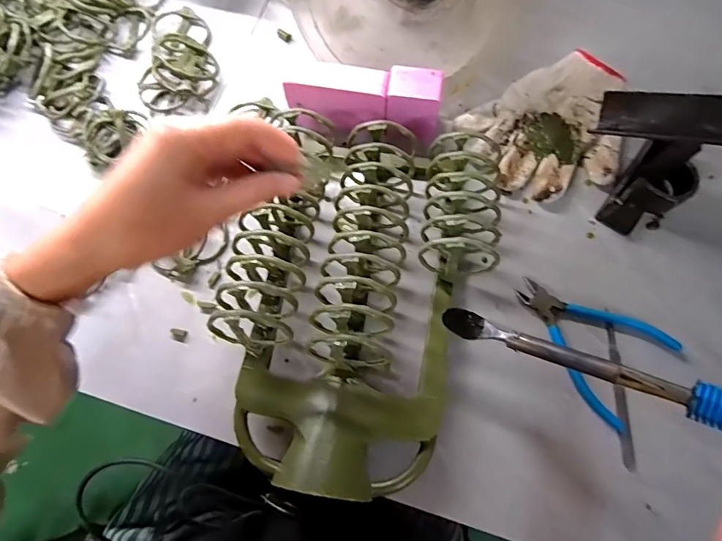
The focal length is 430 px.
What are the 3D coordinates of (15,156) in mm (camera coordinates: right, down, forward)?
(-399, -132, 501)

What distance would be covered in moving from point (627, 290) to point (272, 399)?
0.361 meters

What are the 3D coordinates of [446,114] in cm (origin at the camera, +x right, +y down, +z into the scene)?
(10.0, -18.2, 50.6)

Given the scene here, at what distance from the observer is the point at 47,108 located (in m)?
0.503

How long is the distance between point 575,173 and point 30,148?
61.9cm

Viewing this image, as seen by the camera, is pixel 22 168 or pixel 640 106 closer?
pixel 640 106

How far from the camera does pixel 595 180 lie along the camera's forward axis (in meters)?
0.465

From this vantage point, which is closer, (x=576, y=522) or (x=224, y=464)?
(x=576, y=522)

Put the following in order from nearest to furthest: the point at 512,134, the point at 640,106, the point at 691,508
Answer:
1. the point at 691,508
2. the point at 640,106
3. the point at 512,134

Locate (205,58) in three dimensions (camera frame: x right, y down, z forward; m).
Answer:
(-0.189, -0.258, 0.528)

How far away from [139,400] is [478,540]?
1012 mm

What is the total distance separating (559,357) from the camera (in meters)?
0.322

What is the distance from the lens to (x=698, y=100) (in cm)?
38.5

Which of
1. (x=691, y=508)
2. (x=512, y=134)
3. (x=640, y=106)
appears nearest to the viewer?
(x=691, y=508)

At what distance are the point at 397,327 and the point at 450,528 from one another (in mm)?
262

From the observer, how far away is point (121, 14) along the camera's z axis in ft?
1.791

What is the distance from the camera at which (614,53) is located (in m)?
0.550

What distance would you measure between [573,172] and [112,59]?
0.559m

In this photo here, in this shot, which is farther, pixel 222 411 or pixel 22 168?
pixel 22 168

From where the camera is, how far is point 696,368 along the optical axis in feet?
1.311

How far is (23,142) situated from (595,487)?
0.698 m

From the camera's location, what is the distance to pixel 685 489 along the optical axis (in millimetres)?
368

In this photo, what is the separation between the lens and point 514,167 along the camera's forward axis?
468mm
